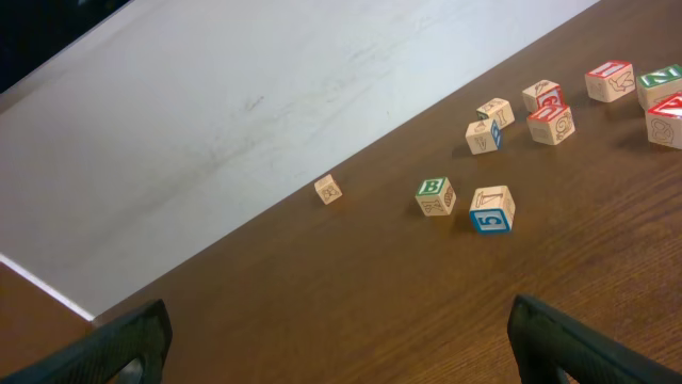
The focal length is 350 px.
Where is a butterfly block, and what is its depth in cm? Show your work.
Position in the image: (437, 197)
Edges: (416, 197), (455, 195)
Size in the image = √((455 − 416)² + (197 − 195)²) = 39 px
Physical size ≈ 4.4 cm
Depth = focal length × physical size ÷ size in the image = 350 × 4.4 ÷ 39 = 39.5 cm
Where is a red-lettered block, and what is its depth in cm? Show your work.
Position in the image: (610, 79)
Edges: (602, 64), (619, 97)
Size in the image = √((619 − 602)² + (97 − 64)²) = 37 px
Physical size ≈ 4.1 cm
Depth = focal length × physical size ÷ size in the image = 350 × 4.1 ÷ 37 = 38.8 cm
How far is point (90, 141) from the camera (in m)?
0.55
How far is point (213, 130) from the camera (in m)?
0.57
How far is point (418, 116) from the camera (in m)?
0.62
